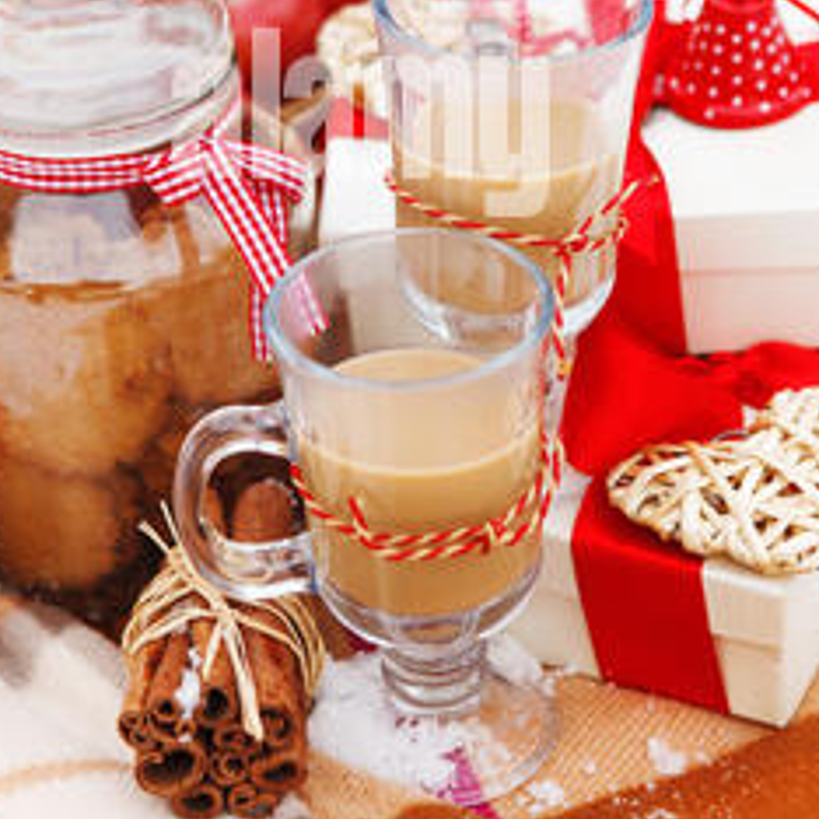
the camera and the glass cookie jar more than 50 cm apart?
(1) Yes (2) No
1
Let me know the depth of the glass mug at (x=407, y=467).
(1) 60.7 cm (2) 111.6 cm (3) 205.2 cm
1
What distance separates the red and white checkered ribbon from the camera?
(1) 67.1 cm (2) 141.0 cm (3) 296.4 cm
1
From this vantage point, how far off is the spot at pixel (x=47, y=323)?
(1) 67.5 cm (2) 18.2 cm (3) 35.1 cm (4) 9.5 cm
1
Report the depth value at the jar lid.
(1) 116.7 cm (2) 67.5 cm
2
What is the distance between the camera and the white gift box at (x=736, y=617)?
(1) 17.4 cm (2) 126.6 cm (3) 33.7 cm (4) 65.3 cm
4
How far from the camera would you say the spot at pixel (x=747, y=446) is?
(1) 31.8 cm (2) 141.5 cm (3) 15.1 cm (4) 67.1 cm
4
